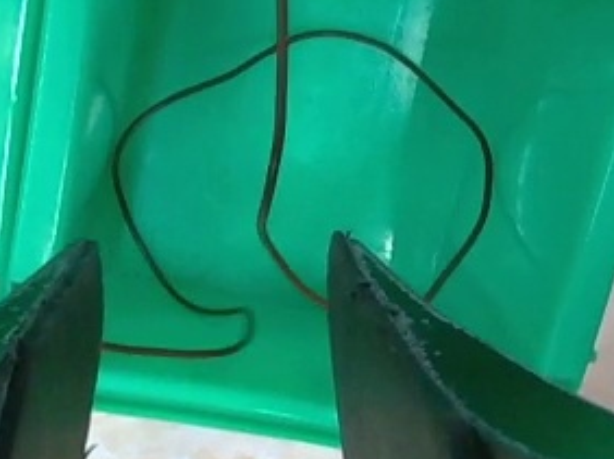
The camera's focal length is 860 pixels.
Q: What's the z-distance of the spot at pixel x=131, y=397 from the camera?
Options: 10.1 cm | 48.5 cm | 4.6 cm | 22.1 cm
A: 22.1 cm
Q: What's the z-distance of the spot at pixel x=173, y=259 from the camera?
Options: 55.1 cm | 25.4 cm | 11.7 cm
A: 25.4 cm
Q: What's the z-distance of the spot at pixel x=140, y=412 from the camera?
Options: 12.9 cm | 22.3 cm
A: 22.3 cm
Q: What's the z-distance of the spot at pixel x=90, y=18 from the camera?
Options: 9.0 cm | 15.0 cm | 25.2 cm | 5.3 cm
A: 15.0 cm
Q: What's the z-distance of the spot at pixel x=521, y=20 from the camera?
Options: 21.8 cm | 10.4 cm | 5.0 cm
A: 21.8 cm
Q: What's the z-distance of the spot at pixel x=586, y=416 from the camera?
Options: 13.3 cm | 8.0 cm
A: 8.0 cm
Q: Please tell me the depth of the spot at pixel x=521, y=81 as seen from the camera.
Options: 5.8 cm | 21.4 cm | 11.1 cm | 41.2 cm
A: 21.4 cm
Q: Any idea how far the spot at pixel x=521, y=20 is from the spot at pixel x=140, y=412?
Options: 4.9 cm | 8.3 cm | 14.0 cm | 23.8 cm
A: 14.0 cm
